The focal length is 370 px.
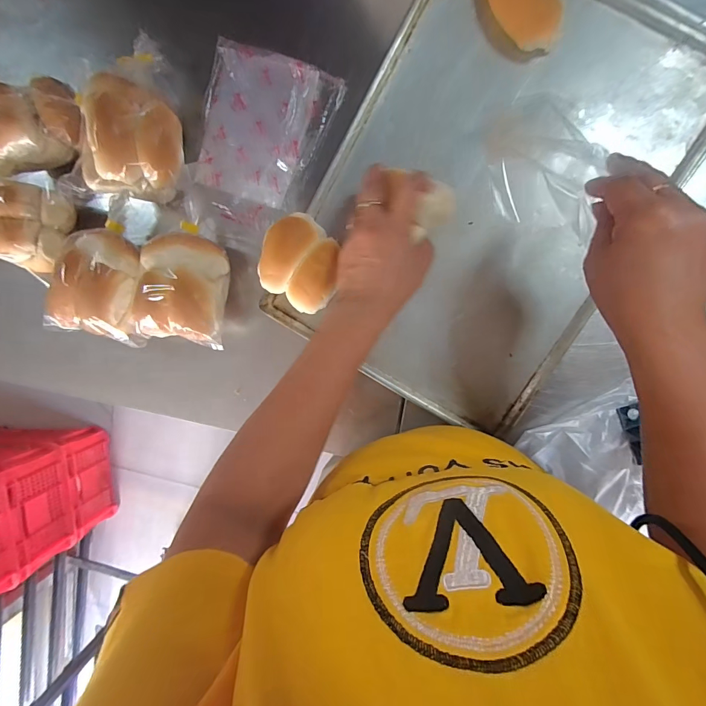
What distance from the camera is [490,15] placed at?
383 millimetres

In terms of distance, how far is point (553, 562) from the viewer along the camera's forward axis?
0.587 feet

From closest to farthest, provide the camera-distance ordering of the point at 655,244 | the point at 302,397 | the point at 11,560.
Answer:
the point at 655,244 < the point at 302,397 < the point at 11,560

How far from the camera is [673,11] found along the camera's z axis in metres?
0.371

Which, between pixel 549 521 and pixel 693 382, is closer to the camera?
pixel 549 521

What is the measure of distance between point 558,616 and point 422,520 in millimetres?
74

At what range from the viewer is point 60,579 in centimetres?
126.3

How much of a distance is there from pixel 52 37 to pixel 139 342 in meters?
0.421

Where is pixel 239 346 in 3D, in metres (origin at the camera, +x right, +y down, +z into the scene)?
(-0.152, -0.009, 0.500)

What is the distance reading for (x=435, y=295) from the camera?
1.429ft

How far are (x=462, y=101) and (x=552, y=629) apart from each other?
17.94 inches

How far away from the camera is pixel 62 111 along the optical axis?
0.435 metres

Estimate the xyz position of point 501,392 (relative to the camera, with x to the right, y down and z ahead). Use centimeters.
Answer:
(17.2, 4.6, 43.3)

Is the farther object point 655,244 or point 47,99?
point 47,99

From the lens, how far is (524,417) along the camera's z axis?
0.427 meters

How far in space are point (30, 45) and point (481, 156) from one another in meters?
0.595

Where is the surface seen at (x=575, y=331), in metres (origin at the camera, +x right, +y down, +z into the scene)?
(0.242, -0.023, 0.406)

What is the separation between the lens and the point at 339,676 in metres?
0.153

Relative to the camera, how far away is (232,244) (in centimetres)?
47.5

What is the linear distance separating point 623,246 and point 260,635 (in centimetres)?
30.3

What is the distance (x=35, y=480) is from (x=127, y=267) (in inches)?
41.07

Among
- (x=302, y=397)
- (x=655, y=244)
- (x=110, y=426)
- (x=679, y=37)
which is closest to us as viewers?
(x=655, y=244)
